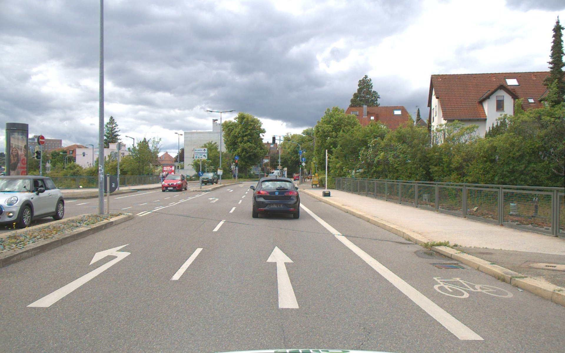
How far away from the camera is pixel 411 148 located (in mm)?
39173

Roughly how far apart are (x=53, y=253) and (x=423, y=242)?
7868mm

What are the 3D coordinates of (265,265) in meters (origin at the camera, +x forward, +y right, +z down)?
(8.13, -0.37, 1.49)

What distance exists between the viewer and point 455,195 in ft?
119

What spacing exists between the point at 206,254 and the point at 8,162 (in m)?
31.1

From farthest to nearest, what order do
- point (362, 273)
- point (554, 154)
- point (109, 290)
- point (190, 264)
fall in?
point (554, 154) > point (190, 264) > point (362, 273) > point (109, 290)

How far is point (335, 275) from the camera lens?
7.39 m

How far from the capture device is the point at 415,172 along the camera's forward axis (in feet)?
127

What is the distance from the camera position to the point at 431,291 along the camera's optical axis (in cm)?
646

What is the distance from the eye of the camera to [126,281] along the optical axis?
672cm

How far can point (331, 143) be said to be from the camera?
47868 millimetres

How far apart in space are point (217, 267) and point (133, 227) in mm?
5999

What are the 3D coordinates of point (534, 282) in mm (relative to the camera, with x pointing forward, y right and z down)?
(6630, 3449, 1448)

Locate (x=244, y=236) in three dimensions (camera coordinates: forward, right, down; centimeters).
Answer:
(1181, -107, 150)

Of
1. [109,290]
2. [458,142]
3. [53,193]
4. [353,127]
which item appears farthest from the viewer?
[353,127]

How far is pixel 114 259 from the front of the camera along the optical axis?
8529 millimetres

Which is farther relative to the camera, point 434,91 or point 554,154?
point 434,91

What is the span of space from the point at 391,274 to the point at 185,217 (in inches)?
404

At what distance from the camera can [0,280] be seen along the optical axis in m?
6.75

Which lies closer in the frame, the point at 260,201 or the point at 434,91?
the point at 260,201

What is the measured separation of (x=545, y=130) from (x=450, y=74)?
19.3m

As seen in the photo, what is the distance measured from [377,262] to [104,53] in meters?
11.1
